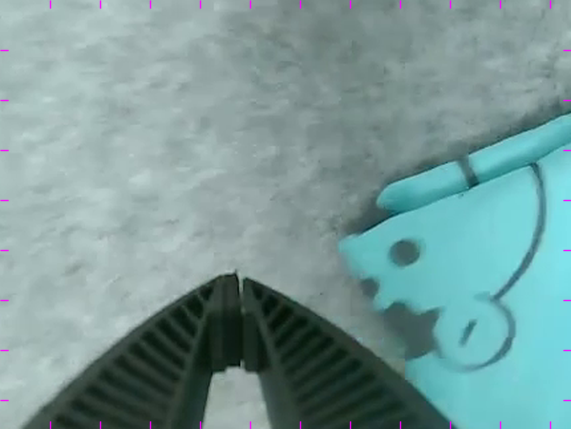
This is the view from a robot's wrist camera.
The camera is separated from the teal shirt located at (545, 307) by 8.5 inches.
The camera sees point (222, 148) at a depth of 9.2 inches.
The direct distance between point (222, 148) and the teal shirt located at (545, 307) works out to 5.2 inches.
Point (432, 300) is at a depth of 8.6 inches.
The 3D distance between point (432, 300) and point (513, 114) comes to 3.0 inches.
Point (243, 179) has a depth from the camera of 9.2 inches.
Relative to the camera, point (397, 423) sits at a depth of 3.5 inches.
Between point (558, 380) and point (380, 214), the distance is 3.4 inches.
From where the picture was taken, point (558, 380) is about 8.6 inches away.
